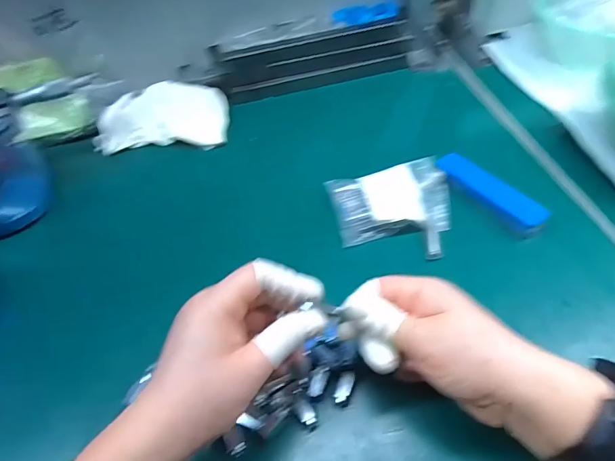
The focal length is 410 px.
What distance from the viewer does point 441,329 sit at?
0.23m

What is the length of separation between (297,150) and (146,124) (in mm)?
189

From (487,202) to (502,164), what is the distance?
0.298 feet

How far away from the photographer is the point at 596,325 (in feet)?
0.98

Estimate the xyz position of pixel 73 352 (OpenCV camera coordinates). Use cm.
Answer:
(-26.3, 13.7, 46.0)

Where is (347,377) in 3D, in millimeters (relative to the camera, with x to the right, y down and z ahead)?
(29, 104, 291)

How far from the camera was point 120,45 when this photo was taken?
21.54 inches

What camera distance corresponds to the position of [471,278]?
34.5 centimetres

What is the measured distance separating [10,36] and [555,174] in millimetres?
619

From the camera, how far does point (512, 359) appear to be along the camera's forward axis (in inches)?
8.65

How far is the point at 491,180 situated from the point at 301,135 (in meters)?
0.24

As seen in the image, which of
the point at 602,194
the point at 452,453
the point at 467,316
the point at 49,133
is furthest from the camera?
the point at 49,133

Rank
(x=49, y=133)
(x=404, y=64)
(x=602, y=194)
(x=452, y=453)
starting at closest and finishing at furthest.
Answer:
(x=452, y=453) < (x=602, y=194) < (x=49, y=133) < (x=404, y=64)

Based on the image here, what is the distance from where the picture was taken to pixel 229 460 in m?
0.27

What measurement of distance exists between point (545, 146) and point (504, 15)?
0.26 meters

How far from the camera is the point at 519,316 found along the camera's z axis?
12.43 inches

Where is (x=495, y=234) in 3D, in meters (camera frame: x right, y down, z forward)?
(0.166, 0.003, 0.362)

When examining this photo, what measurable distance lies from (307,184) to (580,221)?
290 mm

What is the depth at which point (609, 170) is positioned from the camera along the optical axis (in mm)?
401

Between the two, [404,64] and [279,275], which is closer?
[279,275]

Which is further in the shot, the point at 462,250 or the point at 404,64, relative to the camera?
the point at 404,64

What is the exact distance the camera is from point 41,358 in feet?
1.38

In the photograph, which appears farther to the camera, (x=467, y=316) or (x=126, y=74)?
(x=126, y=74)
